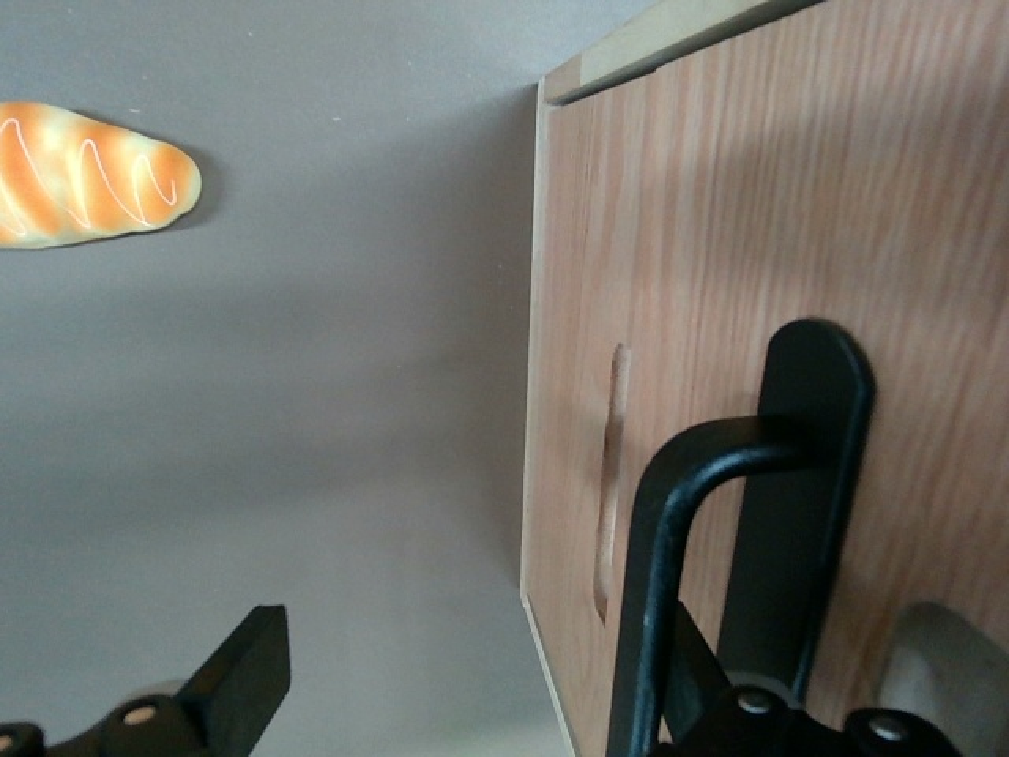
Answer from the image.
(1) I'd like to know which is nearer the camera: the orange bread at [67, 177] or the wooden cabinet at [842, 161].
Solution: The wooden cabinet
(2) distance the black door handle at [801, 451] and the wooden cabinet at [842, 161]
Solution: Approximately 56 mm
